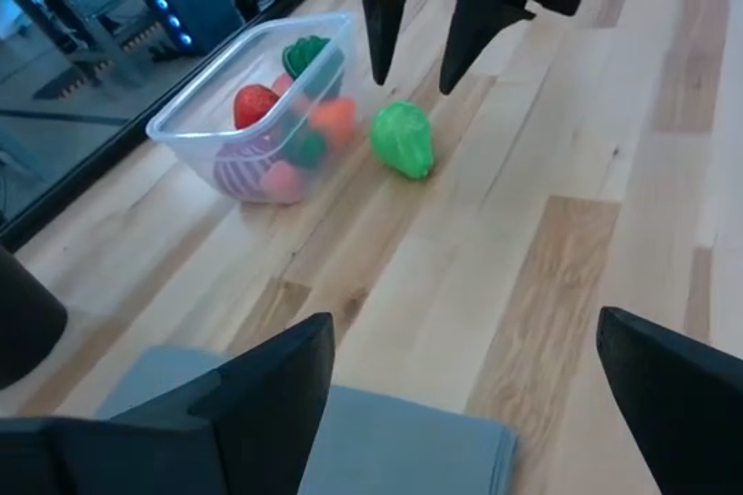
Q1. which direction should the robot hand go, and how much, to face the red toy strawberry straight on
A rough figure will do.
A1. Adjust 15 centimetres left and 5 centimetres up.

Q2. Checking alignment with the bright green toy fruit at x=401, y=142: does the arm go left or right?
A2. Left, as far as I can tell.

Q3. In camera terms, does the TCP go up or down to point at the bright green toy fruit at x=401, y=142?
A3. In the picture, up.

